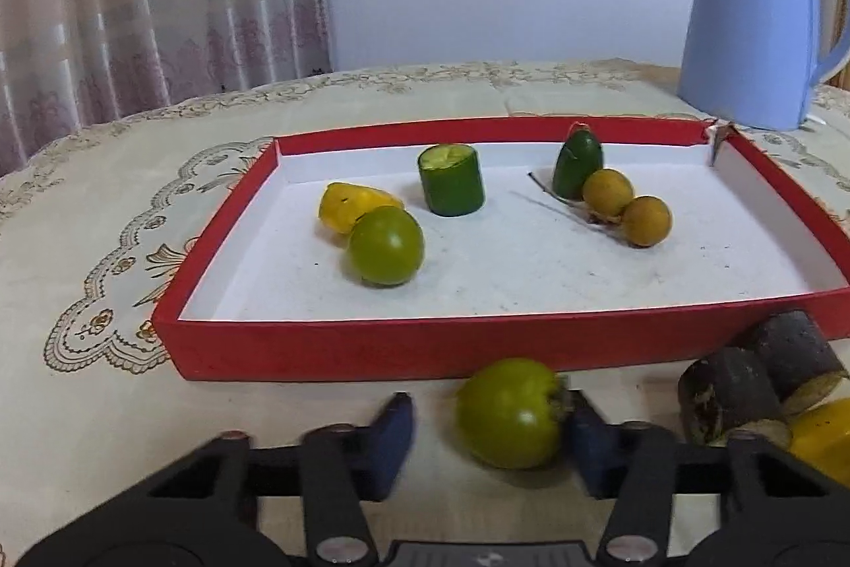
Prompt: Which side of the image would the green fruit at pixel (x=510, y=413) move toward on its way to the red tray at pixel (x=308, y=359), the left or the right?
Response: Left.

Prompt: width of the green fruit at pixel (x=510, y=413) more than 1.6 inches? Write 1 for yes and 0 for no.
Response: 0

